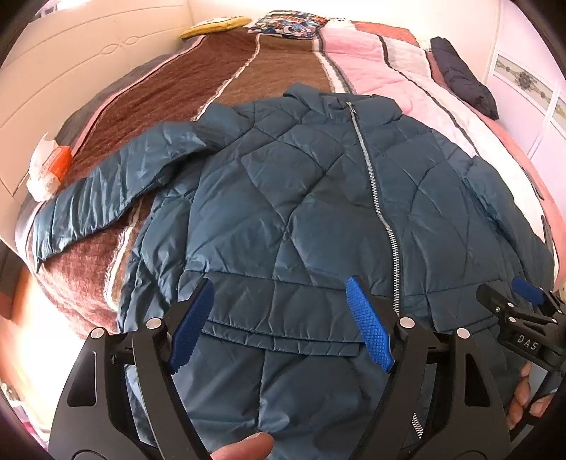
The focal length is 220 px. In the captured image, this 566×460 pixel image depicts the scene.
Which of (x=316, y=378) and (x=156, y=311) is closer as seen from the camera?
(x=316, y=378)

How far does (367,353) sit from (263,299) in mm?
82

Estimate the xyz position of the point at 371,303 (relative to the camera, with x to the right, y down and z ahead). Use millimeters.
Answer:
(40, 33, 84)

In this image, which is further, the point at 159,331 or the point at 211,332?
the point at 211,332

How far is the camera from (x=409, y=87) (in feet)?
1.703

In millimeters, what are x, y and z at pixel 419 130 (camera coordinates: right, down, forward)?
(243, -170, 294)

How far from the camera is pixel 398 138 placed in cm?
28.3

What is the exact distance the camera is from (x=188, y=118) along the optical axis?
0.342m

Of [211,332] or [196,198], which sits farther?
[196,198]

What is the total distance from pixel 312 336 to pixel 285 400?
46 millimetres

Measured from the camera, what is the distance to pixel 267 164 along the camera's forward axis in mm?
217

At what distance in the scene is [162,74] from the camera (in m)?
0.478

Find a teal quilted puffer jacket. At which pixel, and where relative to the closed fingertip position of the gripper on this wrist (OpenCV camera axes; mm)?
[290, 198], offset (10, -60, 58)

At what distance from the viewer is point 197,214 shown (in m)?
0.180

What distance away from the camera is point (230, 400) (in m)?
0.092

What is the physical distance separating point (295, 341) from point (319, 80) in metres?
0.571

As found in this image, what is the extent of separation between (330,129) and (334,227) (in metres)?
0.179

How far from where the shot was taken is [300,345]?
0.406 ft
